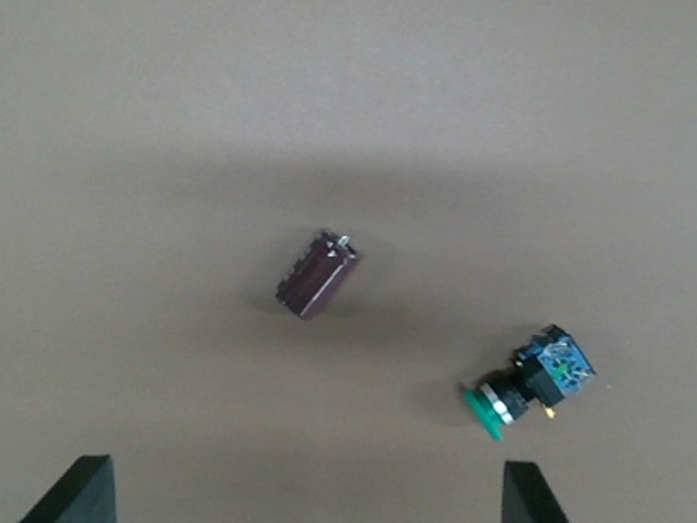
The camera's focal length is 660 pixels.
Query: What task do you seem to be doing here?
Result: Picking up small parts
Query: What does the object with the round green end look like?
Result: A push-button switch
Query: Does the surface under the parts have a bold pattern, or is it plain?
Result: Plain
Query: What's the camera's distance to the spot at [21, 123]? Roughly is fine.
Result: 409 mm
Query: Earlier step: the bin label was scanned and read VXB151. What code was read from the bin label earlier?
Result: The bin label read VXB151.
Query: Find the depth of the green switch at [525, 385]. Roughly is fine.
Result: 423 mm
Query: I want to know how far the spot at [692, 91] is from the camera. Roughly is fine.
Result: 407 mm
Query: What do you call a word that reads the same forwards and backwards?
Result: A palindrome
